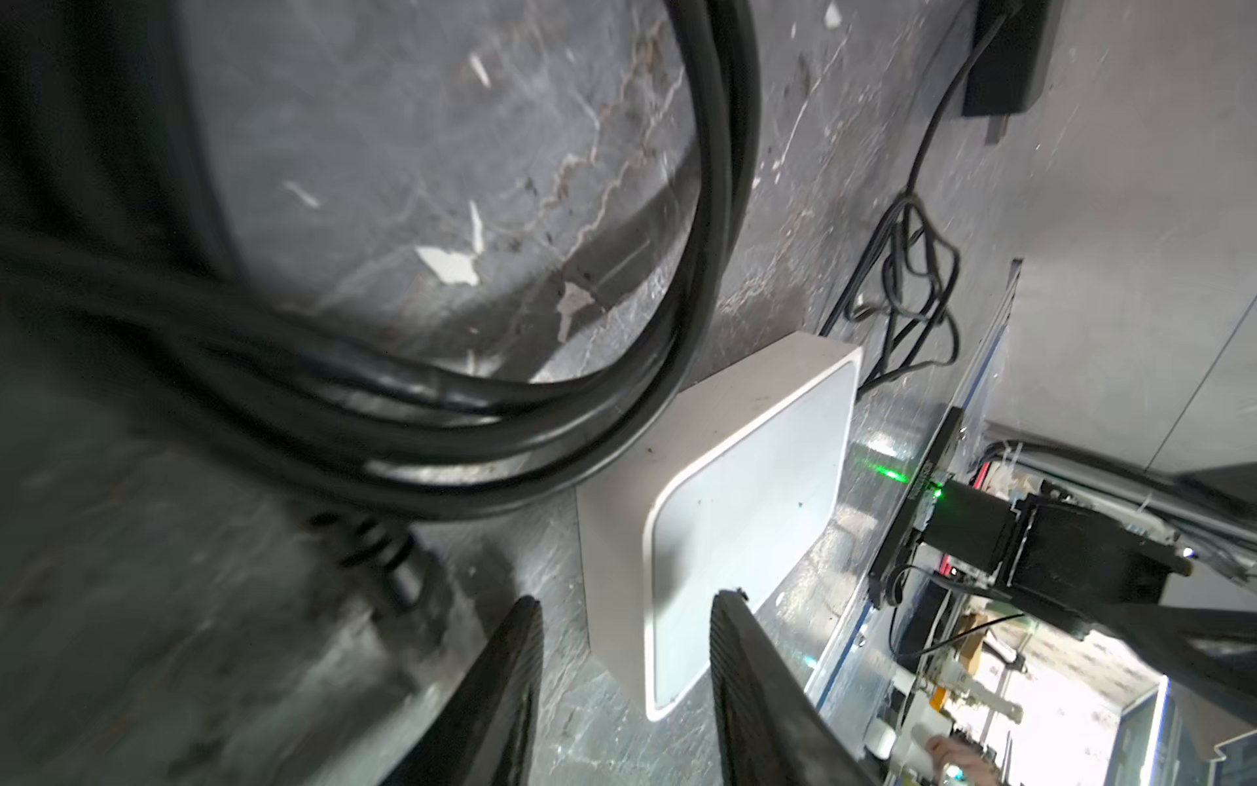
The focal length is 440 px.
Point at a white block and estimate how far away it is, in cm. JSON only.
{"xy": [709, 509], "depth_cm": 10.0}
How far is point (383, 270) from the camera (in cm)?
6.2
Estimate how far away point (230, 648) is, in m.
0.06
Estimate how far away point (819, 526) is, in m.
0.16
